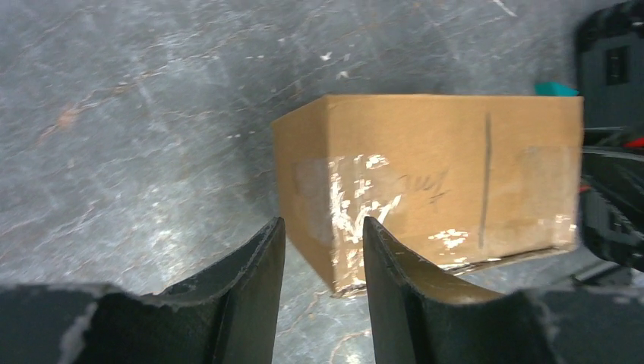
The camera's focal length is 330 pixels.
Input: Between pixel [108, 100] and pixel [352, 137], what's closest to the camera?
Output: Pixel [352, 137].
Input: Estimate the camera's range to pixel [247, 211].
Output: 12.6 inches.
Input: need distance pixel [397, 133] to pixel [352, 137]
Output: 1.1 inches.
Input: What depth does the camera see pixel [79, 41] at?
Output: 10.3 inches.
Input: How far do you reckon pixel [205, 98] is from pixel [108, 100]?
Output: 3.0 inches.
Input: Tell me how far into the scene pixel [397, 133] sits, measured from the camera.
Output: 7.4 inches.
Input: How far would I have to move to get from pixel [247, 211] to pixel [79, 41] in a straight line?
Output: 7.7 inches.
